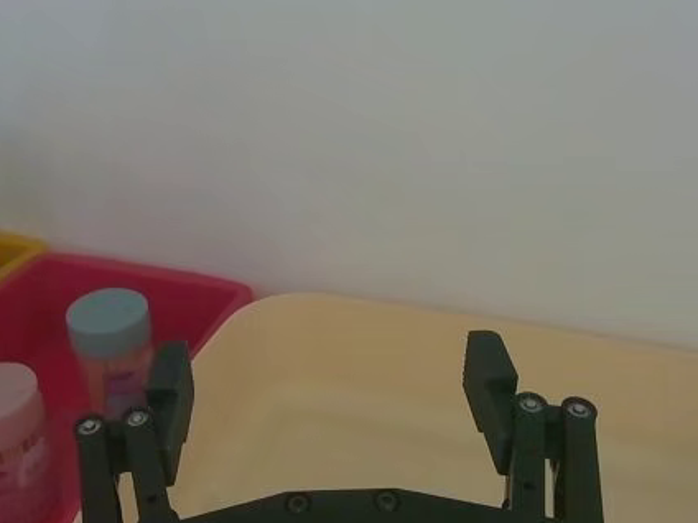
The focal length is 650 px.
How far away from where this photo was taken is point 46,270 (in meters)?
0.470

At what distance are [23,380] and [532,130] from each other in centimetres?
30.2

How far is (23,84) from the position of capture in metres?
0.448

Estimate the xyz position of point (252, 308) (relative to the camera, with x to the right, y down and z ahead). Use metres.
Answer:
(-0.062, 0.030, 0.415)

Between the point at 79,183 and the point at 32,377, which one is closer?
the point at 32,377

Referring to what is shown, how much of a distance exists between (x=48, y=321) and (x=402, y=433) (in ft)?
0.907

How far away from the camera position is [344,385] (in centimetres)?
45.1

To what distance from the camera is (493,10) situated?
0.333 metres

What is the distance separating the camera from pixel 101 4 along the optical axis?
0.399m

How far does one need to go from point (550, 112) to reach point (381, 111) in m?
0.094

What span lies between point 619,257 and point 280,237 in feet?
0.690

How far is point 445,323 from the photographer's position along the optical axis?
1.378ft

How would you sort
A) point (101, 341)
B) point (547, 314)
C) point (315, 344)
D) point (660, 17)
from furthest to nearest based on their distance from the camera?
point (315, 344)
point (547, 314)
point (101, 341)
point (660, 17)

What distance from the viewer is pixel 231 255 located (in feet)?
1.500

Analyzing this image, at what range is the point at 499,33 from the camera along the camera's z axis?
0.338m

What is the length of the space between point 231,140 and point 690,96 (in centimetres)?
26.2

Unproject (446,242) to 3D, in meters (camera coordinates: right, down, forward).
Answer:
(0.060, -0.012, 0.407)

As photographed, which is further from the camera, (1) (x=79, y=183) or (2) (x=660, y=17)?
(1) (x=79, y=183)

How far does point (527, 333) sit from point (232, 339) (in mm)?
181

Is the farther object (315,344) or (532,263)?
(315,344)

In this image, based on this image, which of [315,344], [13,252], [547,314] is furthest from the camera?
[13,252]

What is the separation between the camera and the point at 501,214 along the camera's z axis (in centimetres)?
38.7

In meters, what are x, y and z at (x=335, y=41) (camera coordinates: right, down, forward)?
(-0.008, -0.126, 0.367)
